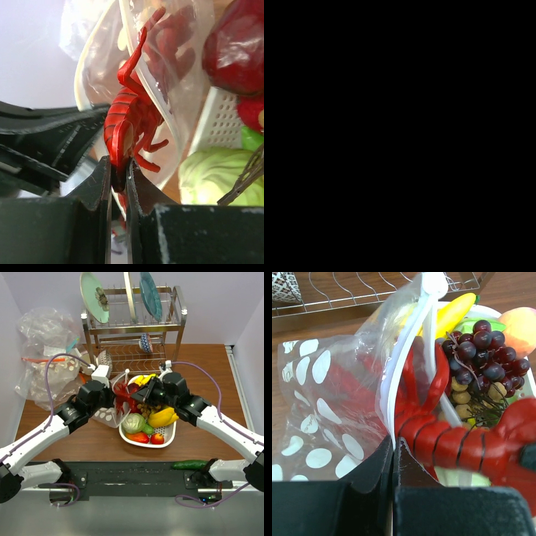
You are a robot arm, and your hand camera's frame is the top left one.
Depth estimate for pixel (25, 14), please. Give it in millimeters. 574 millimeters.
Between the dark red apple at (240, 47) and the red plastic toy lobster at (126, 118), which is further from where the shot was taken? The dark red apple.
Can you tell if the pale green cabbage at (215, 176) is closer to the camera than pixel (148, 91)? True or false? False.
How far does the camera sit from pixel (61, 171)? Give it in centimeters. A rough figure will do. 20 centimeters.
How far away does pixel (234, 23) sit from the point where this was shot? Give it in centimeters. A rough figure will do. 18 centimeters.
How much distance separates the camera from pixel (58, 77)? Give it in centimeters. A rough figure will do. 67 centimeters.
